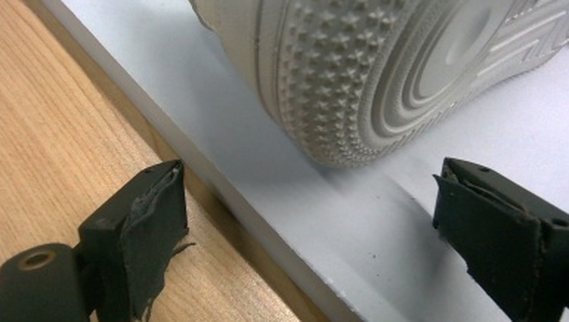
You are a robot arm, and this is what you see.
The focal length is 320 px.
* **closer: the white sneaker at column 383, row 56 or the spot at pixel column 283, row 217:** white sneaker at column 383, row 56
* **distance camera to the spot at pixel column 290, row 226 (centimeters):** 9
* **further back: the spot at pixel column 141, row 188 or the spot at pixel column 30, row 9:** spot at pixel column 30, row 9
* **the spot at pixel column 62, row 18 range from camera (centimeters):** 14
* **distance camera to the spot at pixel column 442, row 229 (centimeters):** 10
